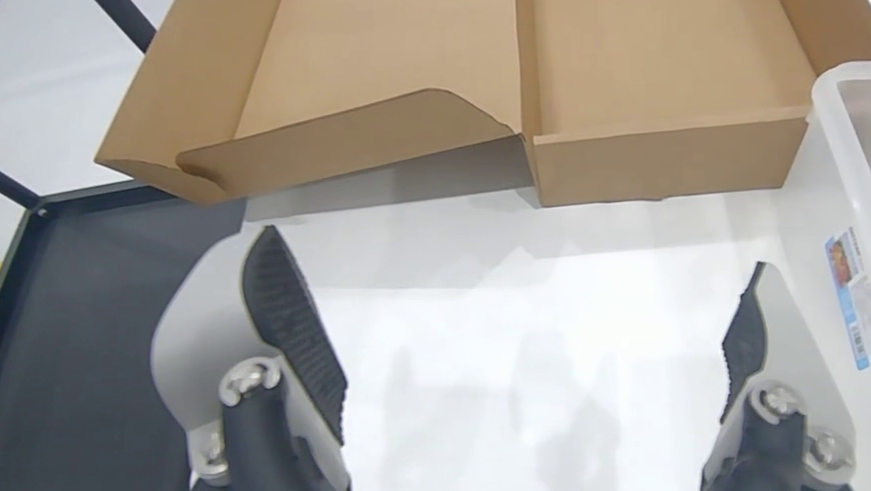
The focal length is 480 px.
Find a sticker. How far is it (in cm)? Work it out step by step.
Location: (854, 287)
Edges: (840, 235), (869, 343)
Apparent size = √((869 − 840)² + (343 − 235)²) = 112 px
Actual size ≈ 4.6 cm
Depth = focal length × actual size ÷ apparent size = 480 × 4.6 ÷ 112 = 19.7 cm
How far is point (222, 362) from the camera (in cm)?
9.1
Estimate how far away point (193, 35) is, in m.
0.30
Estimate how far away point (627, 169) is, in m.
0.27
